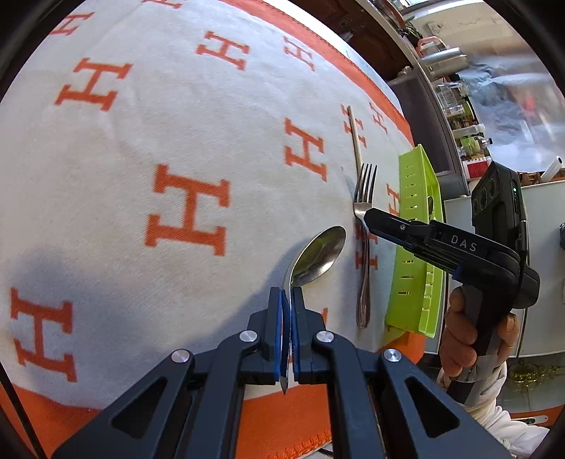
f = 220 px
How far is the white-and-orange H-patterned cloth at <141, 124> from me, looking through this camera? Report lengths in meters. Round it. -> roughly 0.09 m
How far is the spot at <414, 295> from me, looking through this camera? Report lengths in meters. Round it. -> roughly 0.21 m
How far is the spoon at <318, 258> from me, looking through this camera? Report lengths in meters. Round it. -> roughly 0.16 m
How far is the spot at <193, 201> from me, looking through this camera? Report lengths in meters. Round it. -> roughly 0.11 m
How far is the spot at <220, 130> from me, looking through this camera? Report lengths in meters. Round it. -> roughly 0.12 m
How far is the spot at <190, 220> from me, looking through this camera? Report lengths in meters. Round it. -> roughly 0.11 m
